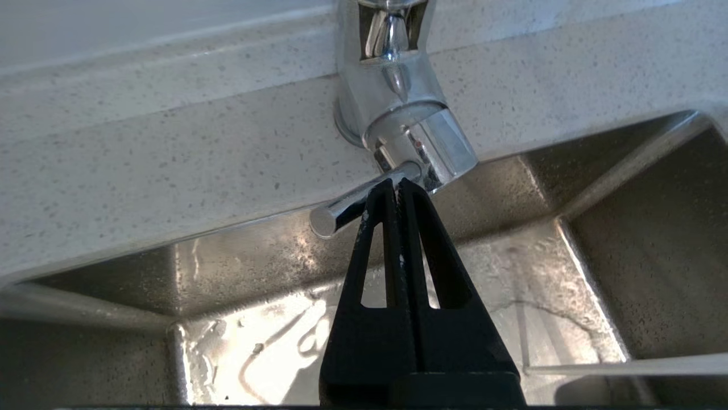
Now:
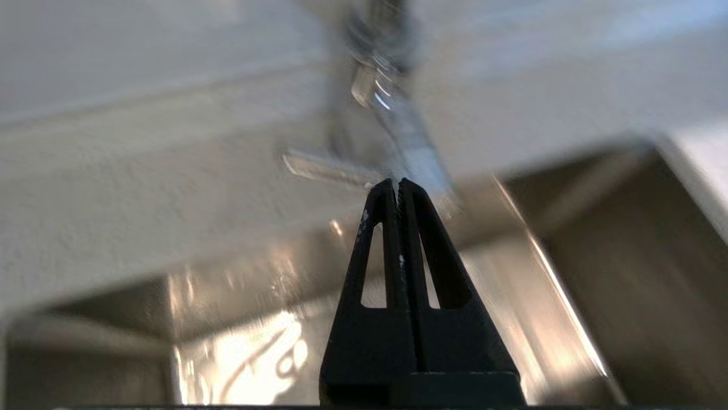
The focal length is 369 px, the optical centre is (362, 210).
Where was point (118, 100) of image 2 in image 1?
[107, 57]
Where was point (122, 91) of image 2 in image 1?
[110, 46]
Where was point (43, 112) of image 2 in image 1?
[26, 68]
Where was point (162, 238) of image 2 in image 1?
[152, 209]
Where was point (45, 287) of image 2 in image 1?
[29, 258]
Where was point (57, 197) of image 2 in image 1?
[43, 162]
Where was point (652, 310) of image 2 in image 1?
[688, 304]
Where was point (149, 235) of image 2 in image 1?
[139, 205]
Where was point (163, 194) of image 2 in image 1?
[155, 161]
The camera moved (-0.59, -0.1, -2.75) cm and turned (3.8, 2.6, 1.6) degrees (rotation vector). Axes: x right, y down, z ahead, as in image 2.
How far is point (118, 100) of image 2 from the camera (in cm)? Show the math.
In image 1: (107, 57)
Lens distortion: small
Without the rotation = (107, 57) rotated by (-3.8, -2.6, -1.6) degrees = (84, 88)
Parallax in x = 84 − 118 = -34 px
Pixels from centre = 84 − 362 = -278 px
Depth = (focal length × move right − pixels from centre × move ahead) ÷ parallax = (369 × (-0.59) − (-278) × (-2.75)) ÷ (-34) = (-217.71 − 764.5) ÷ (-34) = -982.21 ÷ (-34) = 28.9 cm
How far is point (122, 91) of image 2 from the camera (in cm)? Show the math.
In image 1: (110, 46)
Lens distortion: small
Without the rotation = (110, 46) rotated by (-3.8, -2.6, -1.6) degrees = (88, 77)
Parallax in x = 88 − 122 = -34 px
Pixels from centre = 88 − 362 = -274 px
Depth = (focal length × move right − pixels from centre × move ahead) ÷ parallax = (369 × (-0.59) − (-274) × (-2.75)) ÷ (-34) = (-217.71 − 753.5) ÷ (-34) = -971.21 ÷ (-34) = 28.6 cm
